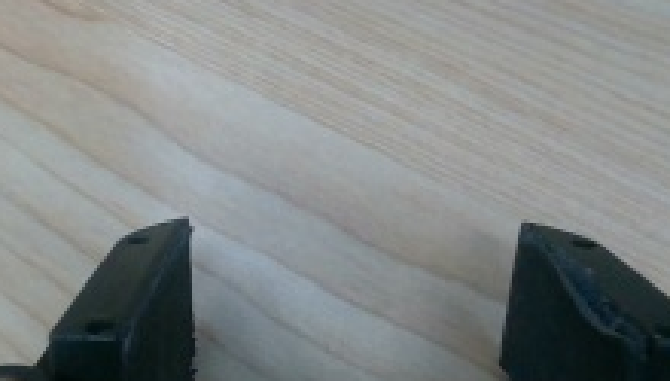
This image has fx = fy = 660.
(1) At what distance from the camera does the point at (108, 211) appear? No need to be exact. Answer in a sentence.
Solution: The depth of the point at (108, 211) is 5 inches.
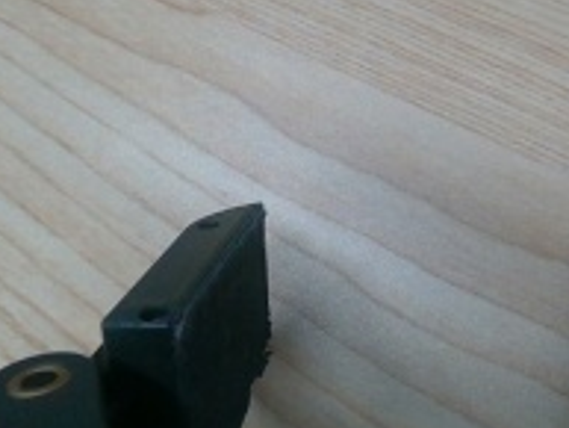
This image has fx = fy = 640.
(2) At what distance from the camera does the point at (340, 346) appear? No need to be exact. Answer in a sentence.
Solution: The depth of the point at (340, 346) is 4 inches.
